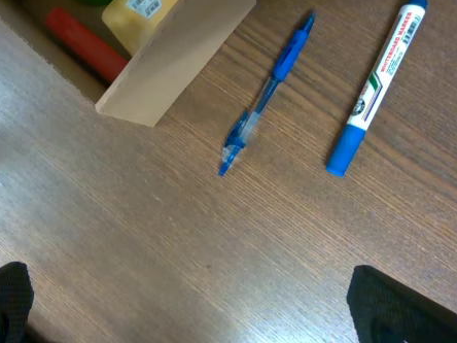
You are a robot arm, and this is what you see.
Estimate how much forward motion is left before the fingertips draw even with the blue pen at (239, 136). 18.1 cm
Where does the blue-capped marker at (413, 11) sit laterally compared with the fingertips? 15.6 cm to the right
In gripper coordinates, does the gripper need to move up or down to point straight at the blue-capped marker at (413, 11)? up
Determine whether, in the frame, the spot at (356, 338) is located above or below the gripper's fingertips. below
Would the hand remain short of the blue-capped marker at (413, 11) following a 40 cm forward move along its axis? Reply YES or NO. NO
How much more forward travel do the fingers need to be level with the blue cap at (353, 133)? 15.9 cm
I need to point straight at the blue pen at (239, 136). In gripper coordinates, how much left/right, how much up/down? 3.7 cm to the right, 2.6 cm down
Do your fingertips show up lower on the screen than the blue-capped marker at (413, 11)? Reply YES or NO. YES
